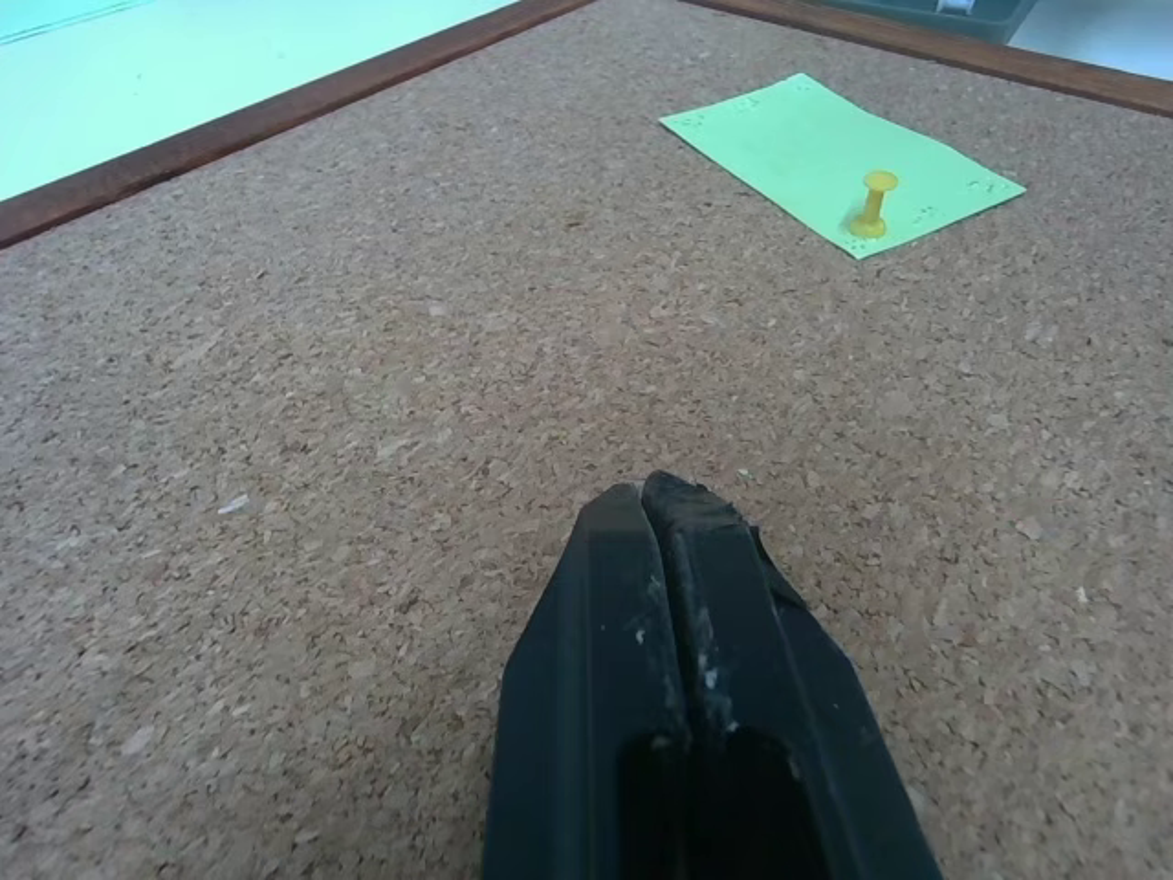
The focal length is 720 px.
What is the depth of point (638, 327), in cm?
13.4
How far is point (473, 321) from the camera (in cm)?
13.7
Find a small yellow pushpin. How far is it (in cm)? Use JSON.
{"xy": [869, 224], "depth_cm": 15.3}
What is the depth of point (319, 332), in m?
0.14
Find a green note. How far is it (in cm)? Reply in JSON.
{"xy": [792, 138], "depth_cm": 18.0}
